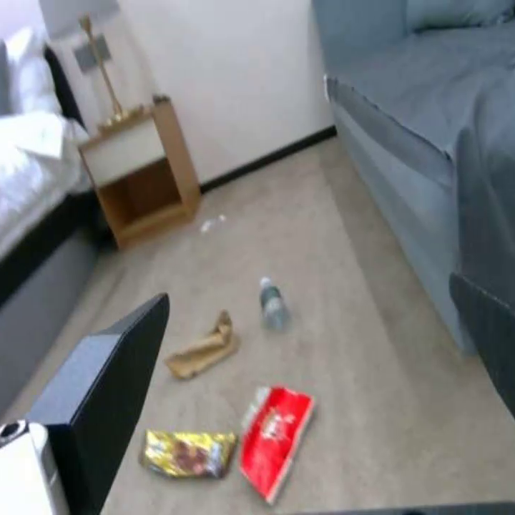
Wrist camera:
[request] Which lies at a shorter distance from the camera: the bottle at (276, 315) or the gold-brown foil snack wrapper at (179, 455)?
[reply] gold-brown foil snack wrapper
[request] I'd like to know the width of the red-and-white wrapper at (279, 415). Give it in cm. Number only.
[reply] 9.4
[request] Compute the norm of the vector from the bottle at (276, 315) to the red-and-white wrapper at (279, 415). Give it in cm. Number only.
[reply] 26.1
